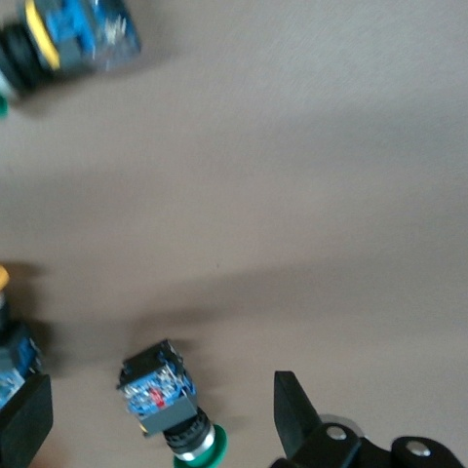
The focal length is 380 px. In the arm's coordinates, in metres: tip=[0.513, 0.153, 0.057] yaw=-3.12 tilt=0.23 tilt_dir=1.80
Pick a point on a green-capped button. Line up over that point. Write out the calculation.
Green-capped button: at (168, 400)
Spot straight below the gripper: (166, 305)
Gap right in the picture ≈ -0.001 m
Gap up in the picture ≈ -0.047 m
Picture right, in the arm's axes = (cos(yaw), sin(yaw)) = (cos(-3.12), sin(-3.12)) = (-1.000, -0.022)
Picture up, in the arm's axes = (-sin(yaw), cos(yaw)) = (0.022, -1.000)
Move = gap right · picture right + gap up · picture up = -0.001 · (-1.000, -0.022) + (-0.047) · (0.022, -1.000) = (0.000, 0.047) m
Goal = tip + move = (0.513, 0.153) + (0.000, 0.047) = (0.513, 0.200) m
Length of the move = √(0.000² + 0.047²) = 0.047 m
Lined up before moving (within 0.02 m)? 0.047 ≥ 0.02, so no
